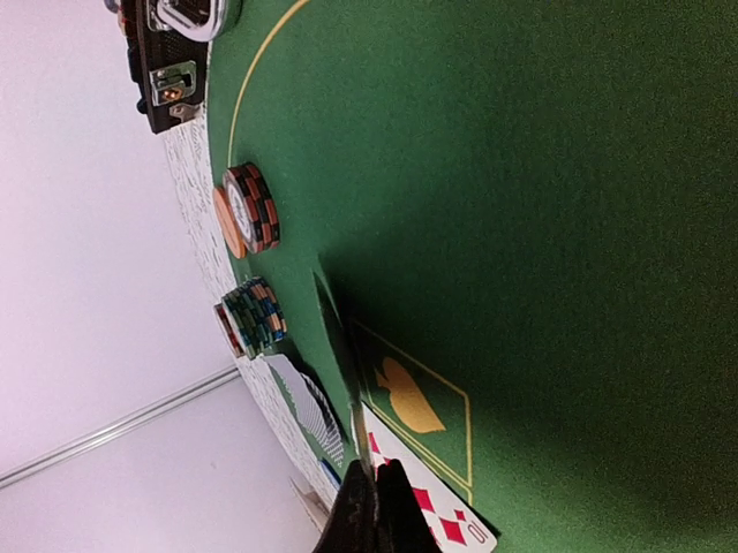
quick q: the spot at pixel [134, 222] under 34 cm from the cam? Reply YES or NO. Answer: NO
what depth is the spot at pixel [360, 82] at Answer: 7.4 cm
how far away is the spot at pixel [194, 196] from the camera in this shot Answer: 37.6 cm
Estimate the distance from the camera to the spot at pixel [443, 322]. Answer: 8.4 cm
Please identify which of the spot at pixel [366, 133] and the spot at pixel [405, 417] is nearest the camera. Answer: the spot at pixel [366, 133]
